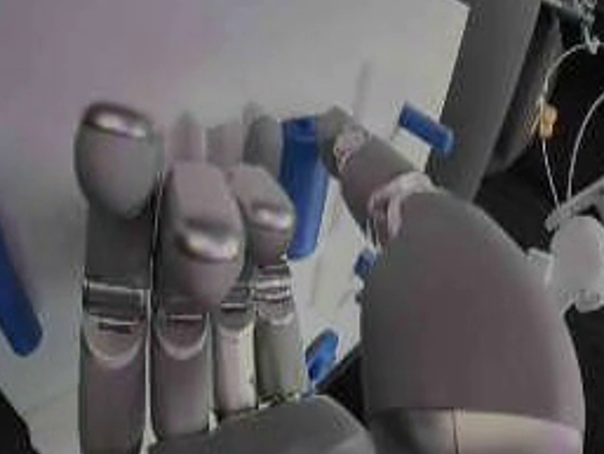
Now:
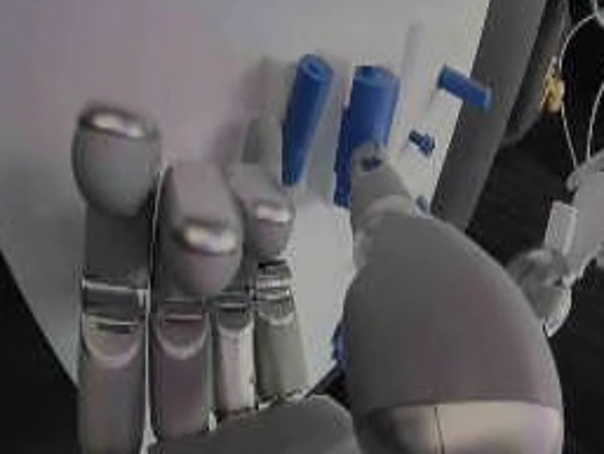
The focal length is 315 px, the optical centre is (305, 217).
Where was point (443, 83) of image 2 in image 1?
[404, 123]
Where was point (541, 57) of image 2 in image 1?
[527, 87]
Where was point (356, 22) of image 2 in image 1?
[299, 70]
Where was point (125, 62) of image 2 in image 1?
[50, 131]
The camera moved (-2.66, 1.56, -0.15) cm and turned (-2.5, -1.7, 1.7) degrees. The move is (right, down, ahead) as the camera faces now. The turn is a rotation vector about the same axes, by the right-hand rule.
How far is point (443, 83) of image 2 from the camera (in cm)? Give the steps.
In image 1: (404, 123)
Lens distortion: too large to triangulate
Estimated depth ≈ 23.1 cm
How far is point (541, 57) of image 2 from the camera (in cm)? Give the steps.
In image 1: (527, 87)
Lens distortion: too large to triangulate
Estimated depth ≈ 106.1 cm
